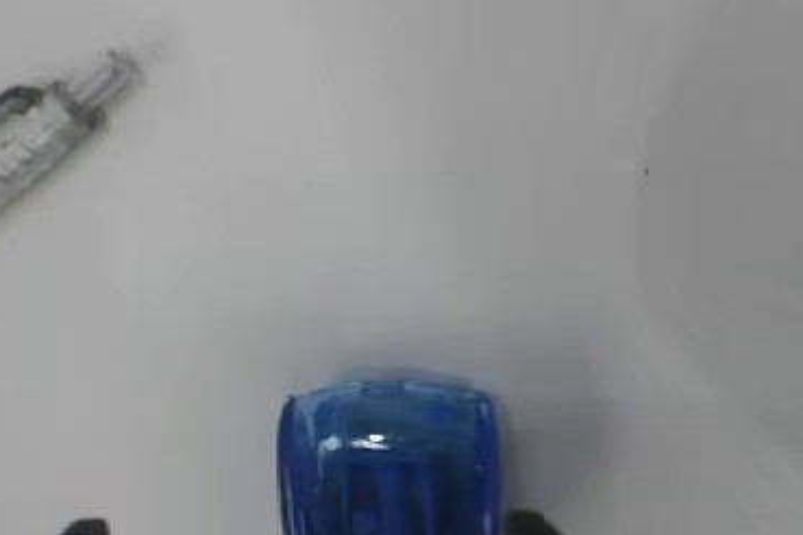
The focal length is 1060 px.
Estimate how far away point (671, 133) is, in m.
0.176
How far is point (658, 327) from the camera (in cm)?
17.9
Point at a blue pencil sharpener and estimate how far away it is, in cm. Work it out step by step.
Location: (384, 462)
Edges: (281, 507), (499, 507)
Apparent size = 499 − 281 = 218 px
Actual size ≈ 3.6 cm
Depth = focal length × actual size / apparent size = 1060 × 3.6 / 218 = 17.5 cm
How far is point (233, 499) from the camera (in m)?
0.197
